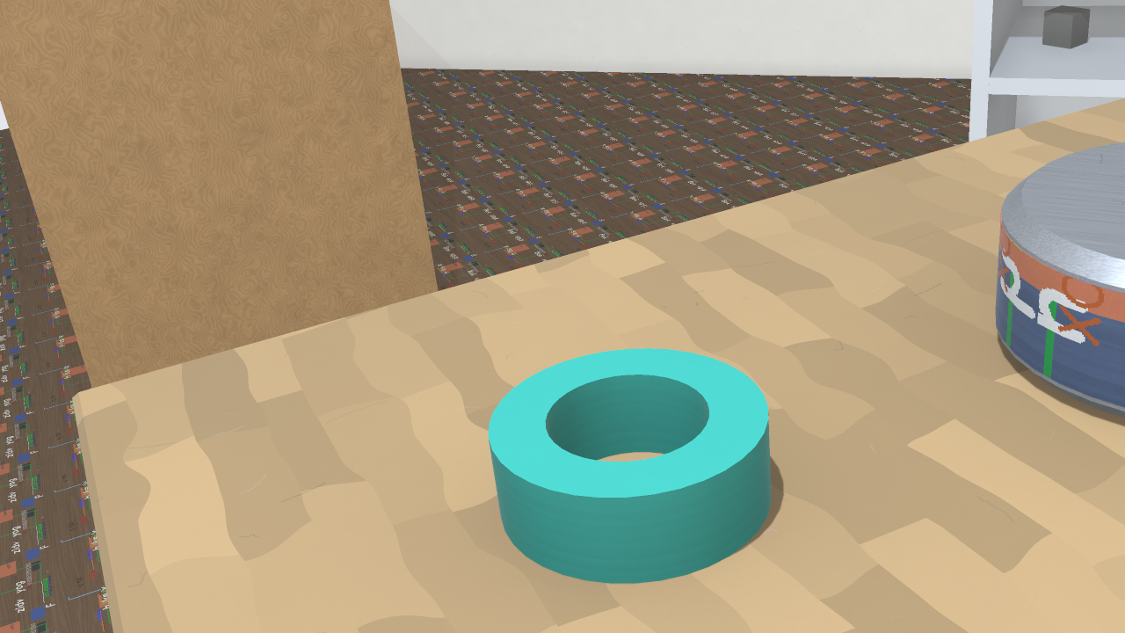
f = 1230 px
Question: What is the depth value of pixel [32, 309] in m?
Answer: 2.718 metres.

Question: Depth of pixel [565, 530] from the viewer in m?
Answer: 0.222 metres.

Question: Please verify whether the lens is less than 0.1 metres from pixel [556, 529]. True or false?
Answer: False.

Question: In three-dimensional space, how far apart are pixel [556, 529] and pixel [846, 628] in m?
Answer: 0.053 metres.

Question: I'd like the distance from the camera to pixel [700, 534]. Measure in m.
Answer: 0.222 metres.

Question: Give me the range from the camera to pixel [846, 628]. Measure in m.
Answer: 0.207 metres.

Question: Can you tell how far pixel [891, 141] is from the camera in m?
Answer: 3.086 metres.

